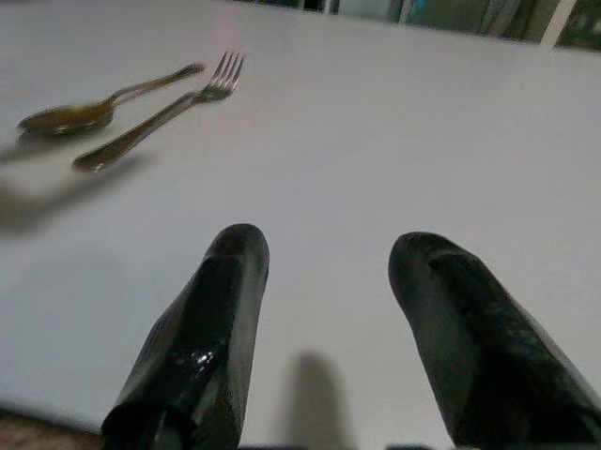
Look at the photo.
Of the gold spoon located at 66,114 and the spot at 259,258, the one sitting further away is the gold spoon located at 66,114.
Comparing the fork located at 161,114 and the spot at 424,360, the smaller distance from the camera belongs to the spot at 424,360.
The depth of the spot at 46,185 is 18.5 cm.
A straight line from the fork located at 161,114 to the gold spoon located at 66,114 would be 5.4 cm long.
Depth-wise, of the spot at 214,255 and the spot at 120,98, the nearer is the spot at 214,255.
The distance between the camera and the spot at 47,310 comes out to 12.9 cm.
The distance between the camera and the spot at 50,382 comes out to 11.0 cm.
